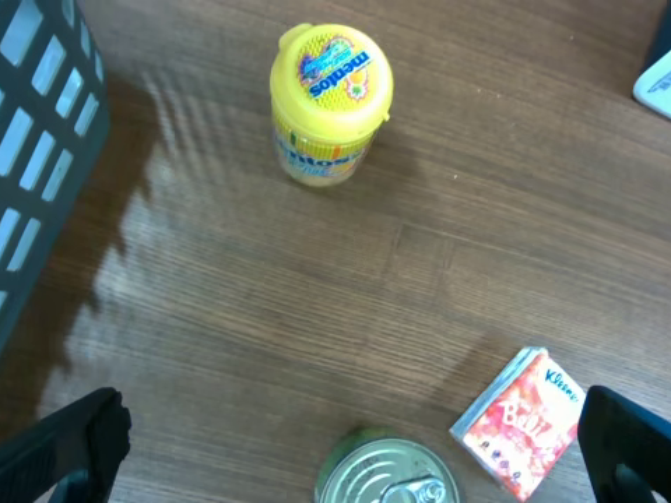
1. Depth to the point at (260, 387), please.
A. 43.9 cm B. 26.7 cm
B.
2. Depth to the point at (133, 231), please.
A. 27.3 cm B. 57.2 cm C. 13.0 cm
A.
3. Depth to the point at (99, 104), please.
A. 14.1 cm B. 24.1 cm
B.
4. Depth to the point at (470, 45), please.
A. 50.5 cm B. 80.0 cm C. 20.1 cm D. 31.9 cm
D.
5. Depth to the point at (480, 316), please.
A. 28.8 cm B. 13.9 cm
A.
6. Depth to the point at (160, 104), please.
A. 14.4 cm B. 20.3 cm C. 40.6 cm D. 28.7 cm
D.
